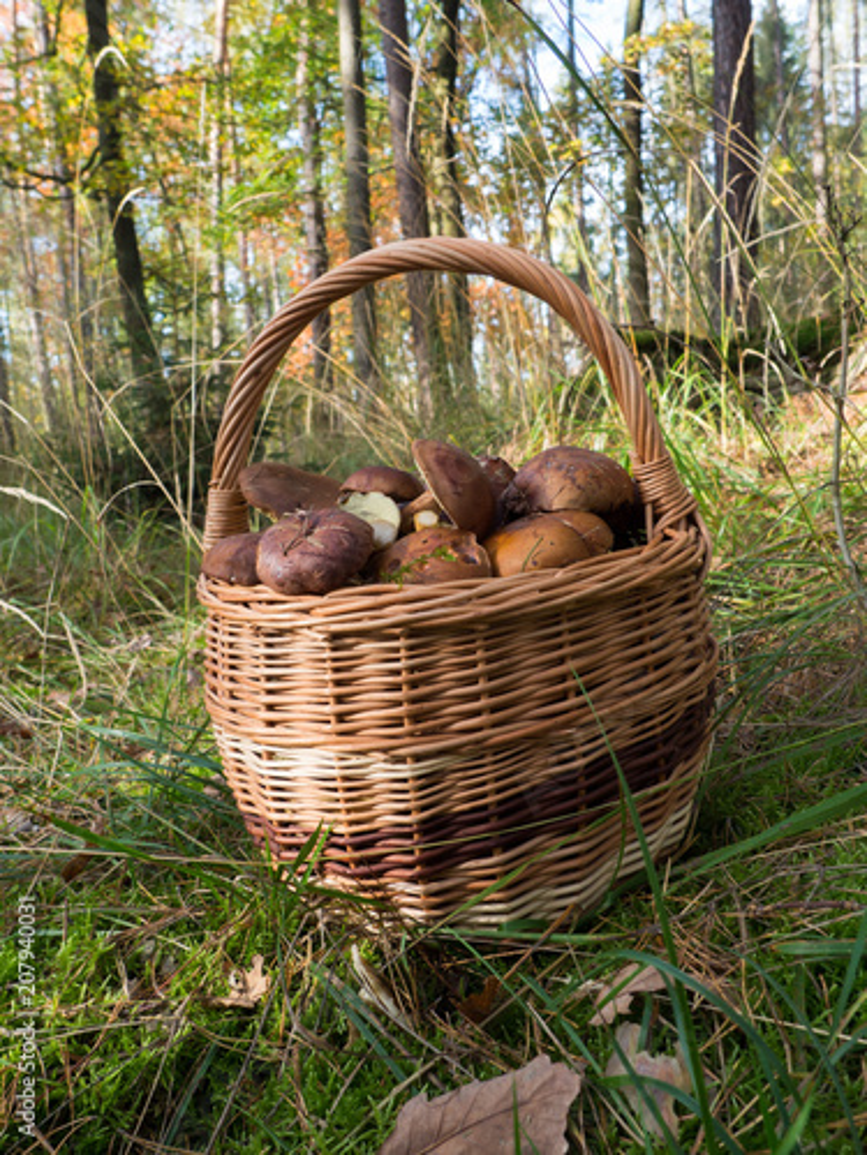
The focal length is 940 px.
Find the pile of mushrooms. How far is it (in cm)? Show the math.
Pixel: (428, 518)
Endpoints: (206, 555), (636, 500)
Apparent span = √((636 - 206)² + (555 - 500)²) = 434 px
Physical span ≈ 26.8 cm
Distance from the camera = focal length · physical span / apparent span = 940 · 26.8 / 434 = 58.0 cm
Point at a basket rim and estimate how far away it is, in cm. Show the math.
Pixel: (470, 592)
Endpoints: (211, 610), (706, 564)
Apparent span = √((706 - 211)² + (610 - 564)²) = 497 px
Physical span ≈ 26.6 cm
Distance from the camera = focal length · physical span / apparent span = 940 · 26.6 / 497 = 50.3 cm
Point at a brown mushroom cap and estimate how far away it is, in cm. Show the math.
Pixel: (569, 483)
Endpoints: (509, 486), (632, 483)
Apparent span = √((632 - 509)² + (486 - 483)²) = 123 px
Physical span ≈ 7.7 cm
Distance from the camera = focal length · physical span / apparent span = 940 · 7.7 / 123 = 58.8 cm
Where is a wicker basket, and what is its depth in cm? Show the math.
Pixel: (468, 677)
Endpoints: (426, 243), (491, 922)
Apparent span = √((491 - 426)² + (922 - 243)²) = 682 px
Physical span ≈ 38.4 cm
Distance from the camera = focal length · physical span / apparent span = 940 · 38.4 / 682 = 52.9 cm
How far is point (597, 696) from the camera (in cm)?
52.4
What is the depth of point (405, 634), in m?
0.50
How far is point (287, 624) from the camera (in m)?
0.52
